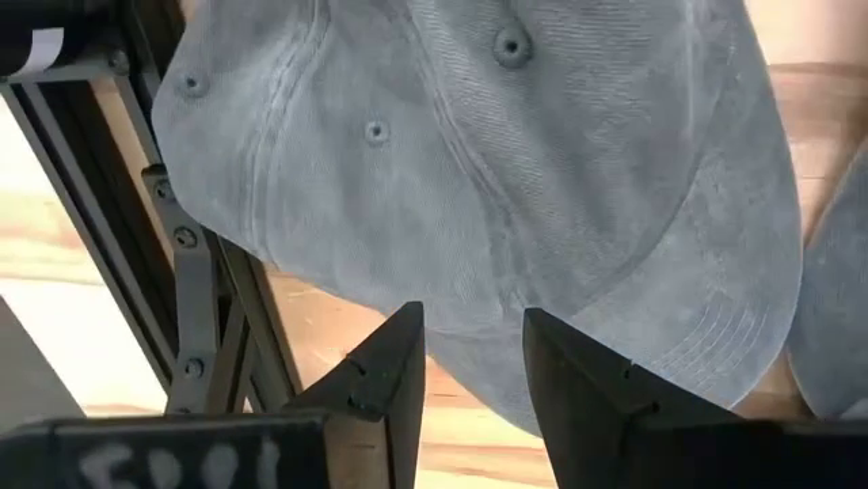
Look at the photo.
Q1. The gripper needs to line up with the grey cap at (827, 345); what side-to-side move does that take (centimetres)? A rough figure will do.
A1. About 14 centimetres to the right, I think.

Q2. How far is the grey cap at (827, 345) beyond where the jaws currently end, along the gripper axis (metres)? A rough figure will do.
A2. 0.05 metres in the pointing direction.

